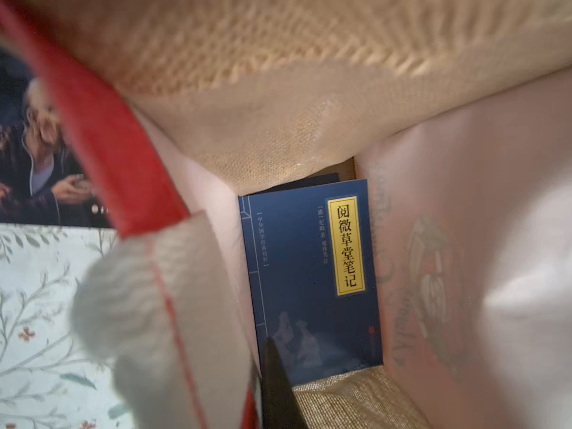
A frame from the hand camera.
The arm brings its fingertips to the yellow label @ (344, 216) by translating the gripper 6.8cm to the right, 0.4cm up and 10.0cm forward.
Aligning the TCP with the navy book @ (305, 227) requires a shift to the right.
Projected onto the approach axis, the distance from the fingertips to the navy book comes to 9.7cm.
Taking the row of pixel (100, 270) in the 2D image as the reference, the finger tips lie below it.
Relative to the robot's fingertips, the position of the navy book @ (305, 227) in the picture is higher.
